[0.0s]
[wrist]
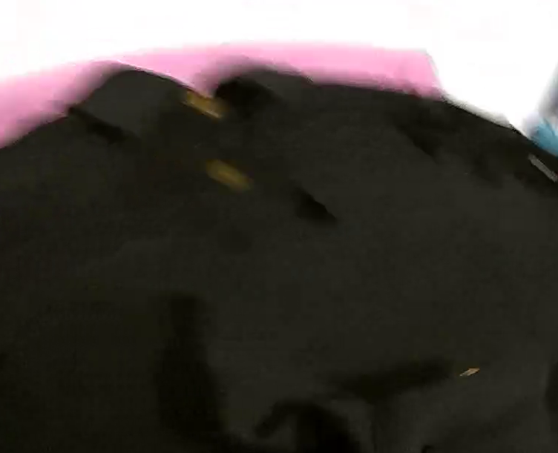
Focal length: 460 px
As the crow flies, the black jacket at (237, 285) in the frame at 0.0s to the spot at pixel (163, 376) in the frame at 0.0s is 4.3cm.
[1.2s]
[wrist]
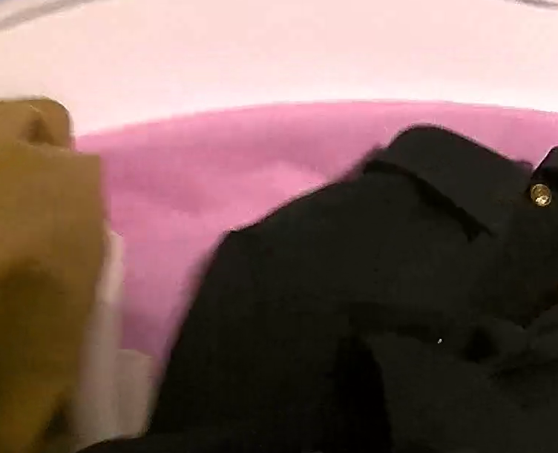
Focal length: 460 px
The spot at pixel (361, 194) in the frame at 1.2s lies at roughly 21.0cm from the camera.
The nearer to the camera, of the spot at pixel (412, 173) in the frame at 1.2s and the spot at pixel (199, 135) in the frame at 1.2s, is the spot at pixel (412, 173) in the frame at 1.2s.
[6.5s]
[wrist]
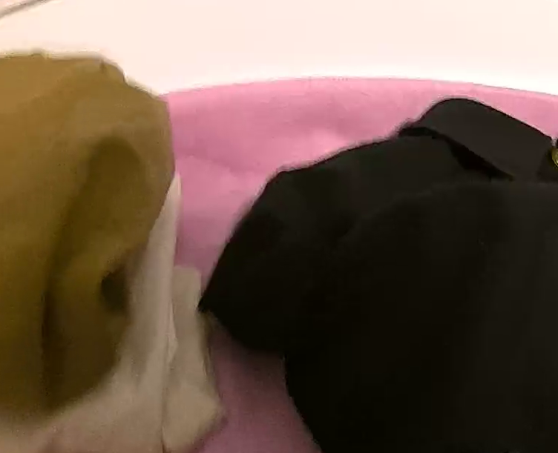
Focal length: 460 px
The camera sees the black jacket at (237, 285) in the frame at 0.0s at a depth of 16.4cm.
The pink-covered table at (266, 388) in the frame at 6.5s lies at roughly 15.7cm from the camera.
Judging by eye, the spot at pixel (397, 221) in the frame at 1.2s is 20.1cm from the camera.
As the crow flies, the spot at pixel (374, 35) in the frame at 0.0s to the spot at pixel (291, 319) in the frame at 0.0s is 42.1cm.
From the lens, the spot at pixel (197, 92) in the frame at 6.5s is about 31.0cm away.
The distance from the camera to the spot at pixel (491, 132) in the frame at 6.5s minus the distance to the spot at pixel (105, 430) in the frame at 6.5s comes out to 12.3cm.
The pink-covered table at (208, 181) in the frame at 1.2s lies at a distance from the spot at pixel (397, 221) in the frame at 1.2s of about 13.9cm.
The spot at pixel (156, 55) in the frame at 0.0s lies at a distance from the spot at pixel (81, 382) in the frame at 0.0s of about 30.1cm.
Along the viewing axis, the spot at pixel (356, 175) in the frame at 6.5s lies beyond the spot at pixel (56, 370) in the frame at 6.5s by 9.1cm.
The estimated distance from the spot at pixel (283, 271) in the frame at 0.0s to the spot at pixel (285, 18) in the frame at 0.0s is 33.2cm.
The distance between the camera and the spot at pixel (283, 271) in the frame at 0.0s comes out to 16.9cm.
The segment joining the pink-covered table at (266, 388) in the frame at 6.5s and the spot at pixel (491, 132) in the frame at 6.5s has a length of 19.1cm.
